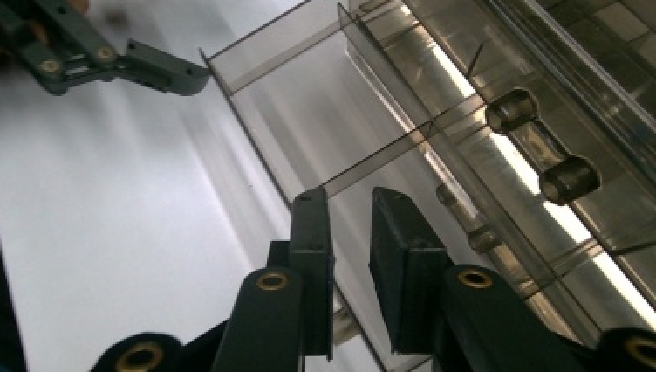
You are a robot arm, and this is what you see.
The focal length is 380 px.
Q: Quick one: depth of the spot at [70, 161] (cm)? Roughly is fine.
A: around 22 cm
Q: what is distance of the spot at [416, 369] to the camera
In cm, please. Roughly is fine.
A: around 17 cm
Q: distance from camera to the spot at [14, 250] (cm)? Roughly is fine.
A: around 20 cm
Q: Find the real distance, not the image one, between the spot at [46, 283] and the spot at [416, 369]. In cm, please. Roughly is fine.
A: around 19 cm
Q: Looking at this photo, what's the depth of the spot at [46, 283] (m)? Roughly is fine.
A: around 0.19 m
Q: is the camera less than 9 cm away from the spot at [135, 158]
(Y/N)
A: N
